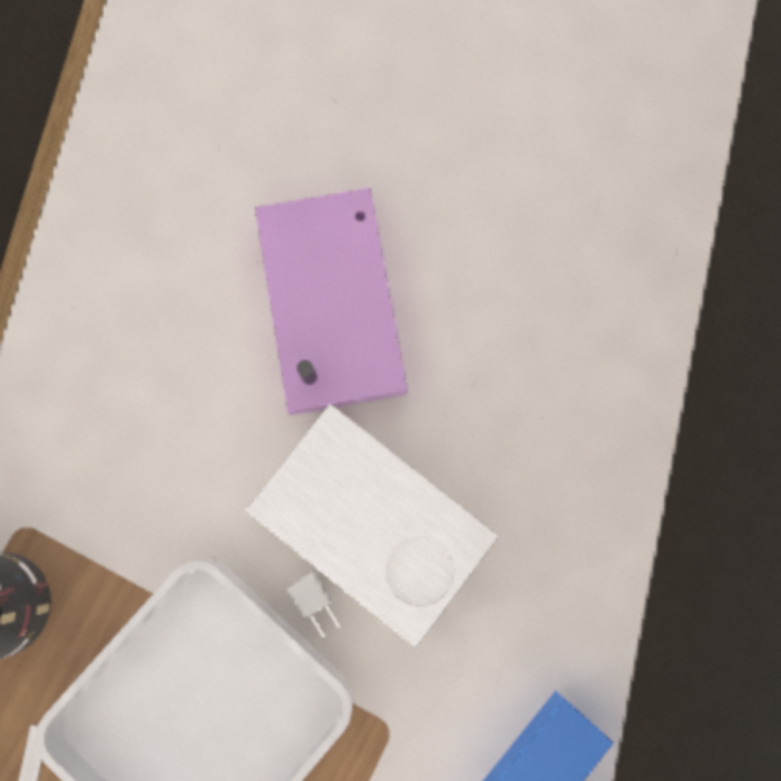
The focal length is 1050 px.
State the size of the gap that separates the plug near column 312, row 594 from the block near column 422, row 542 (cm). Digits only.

0.8

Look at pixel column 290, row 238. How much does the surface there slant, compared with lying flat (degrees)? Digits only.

0

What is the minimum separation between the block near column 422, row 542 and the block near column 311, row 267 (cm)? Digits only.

0.5

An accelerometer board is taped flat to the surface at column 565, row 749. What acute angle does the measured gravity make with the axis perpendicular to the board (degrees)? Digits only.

0

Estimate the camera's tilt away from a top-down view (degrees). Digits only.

7

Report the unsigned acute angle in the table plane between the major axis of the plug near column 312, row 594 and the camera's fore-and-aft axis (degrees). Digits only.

36

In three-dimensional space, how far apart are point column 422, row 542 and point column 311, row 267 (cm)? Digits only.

22.0

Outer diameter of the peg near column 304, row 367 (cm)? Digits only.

1.2

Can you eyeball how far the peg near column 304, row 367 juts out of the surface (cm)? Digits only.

4.6

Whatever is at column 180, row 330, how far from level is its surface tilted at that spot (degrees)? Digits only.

0

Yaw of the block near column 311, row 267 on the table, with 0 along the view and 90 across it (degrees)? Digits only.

13

